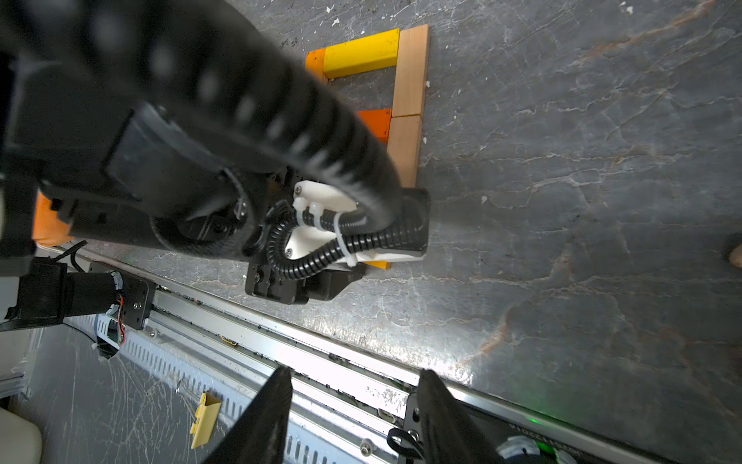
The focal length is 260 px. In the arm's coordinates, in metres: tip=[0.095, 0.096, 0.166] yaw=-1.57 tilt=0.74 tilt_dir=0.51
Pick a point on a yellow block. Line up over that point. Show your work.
Yellow block: at (367, 53)
Spot straight below the gripper: (428, 320)
Offset right in the picture ≈ -0.054 m
Offset up in the picture ≈ 0.262 m
Picture right, in the arm's axes = (cos(yaw), sin(yaw)) = (cos(-1.57), sin(-1.57)) = (0.001, -1.000)
Picture up, in the arm's axes = (-sin(yaw), cos(yaw)) = (1.000, 0.001)
Move = offset right × picture right + offset up × picture up = -0.054 × (0.001, -1.000) + 0.262 × (1.000, 0.001) = (0.262, 0.054) m
Goal = tip + move = (0.095, 0.096) + (0.262, 0.054) = (0.357, 0.150) m
Length of the move = √(0.262² + 0.054²) = 0.268 m
Already lined up (within 0.02 m)? 0.268 ≥ 0.02, so no
